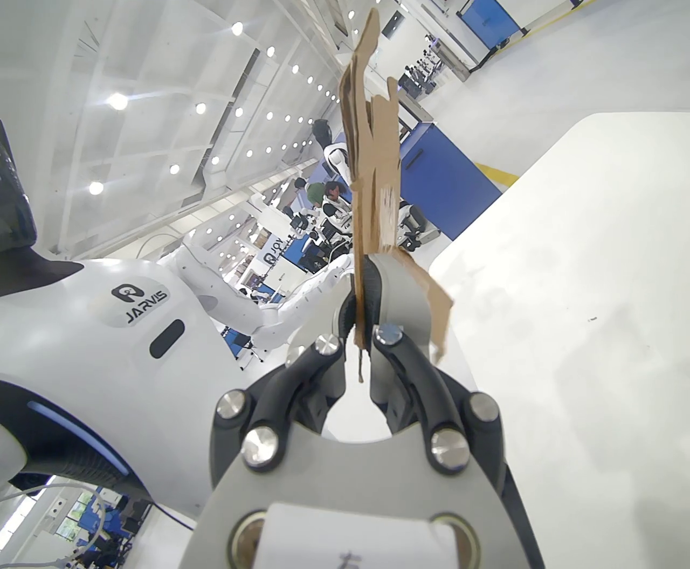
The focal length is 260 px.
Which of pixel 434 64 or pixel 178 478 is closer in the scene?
pixel 178 478

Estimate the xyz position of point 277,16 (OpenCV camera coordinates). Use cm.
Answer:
(-147.2, -491.3, 466.3)

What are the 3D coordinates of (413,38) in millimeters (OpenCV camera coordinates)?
(1232, -4880, 5210)

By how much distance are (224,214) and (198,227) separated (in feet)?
2.248

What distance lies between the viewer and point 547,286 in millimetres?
461

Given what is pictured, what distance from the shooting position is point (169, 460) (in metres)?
0.312

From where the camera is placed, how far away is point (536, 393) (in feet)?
1.211

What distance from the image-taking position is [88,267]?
1.065 ft

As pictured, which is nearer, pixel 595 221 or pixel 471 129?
pixel 595 221

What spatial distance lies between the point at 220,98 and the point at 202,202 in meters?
2.384

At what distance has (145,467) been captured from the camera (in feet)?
0.959

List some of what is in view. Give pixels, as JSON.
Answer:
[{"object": "carton", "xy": [372, 177]}]

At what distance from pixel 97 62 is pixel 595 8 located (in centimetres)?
605.8

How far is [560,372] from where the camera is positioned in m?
0.361

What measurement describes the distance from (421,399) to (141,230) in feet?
22.655

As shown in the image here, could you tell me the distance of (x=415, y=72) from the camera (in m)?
5.336

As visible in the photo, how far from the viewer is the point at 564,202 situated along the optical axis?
54.2 centimetres

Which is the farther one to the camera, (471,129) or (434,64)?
(434,64)
